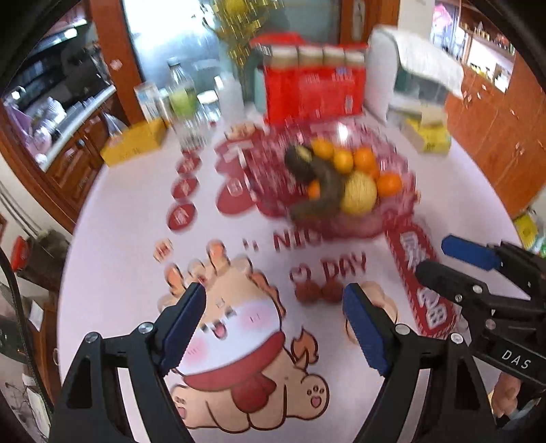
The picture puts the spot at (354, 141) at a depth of 0.362 metres.
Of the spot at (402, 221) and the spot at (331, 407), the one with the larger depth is the spot at (402, 221).
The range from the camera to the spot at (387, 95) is 0.396 metres.
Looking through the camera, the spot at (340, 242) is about 0.301 metres away.
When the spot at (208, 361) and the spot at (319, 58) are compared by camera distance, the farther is the spot at (319, 58).
